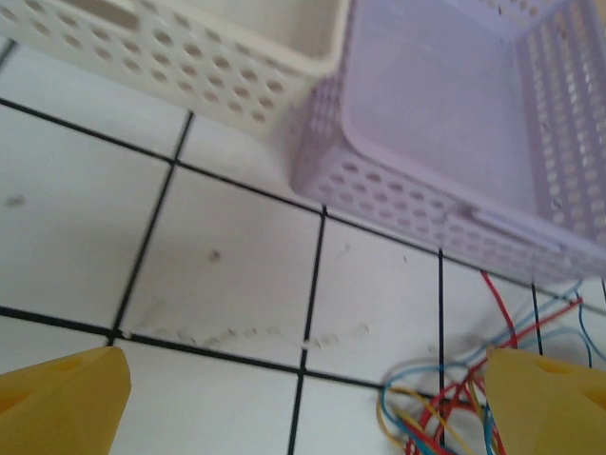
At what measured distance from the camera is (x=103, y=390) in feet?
0.273

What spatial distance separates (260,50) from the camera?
0.173 m

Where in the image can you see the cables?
(446, 408)

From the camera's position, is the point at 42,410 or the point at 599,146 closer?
the point at 42,410

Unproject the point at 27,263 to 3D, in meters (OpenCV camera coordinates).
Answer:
(-0.129, 0.017, 0.173)

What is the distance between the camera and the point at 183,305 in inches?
7.69

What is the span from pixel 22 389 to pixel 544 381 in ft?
0.333

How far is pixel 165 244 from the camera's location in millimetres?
202

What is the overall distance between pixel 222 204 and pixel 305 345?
0.096 metres

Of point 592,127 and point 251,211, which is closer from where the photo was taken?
point 251,211

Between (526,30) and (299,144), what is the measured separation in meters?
0.349

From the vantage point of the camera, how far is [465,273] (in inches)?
11.32

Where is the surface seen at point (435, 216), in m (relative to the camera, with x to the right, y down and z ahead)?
(0.082, -0.007, 0.234)

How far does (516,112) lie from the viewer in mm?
391

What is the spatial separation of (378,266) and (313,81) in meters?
0.128

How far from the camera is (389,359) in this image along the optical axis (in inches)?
9.22

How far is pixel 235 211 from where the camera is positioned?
0.226 metres

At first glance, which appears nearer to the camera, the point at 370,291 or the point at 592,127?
the point at 370,291
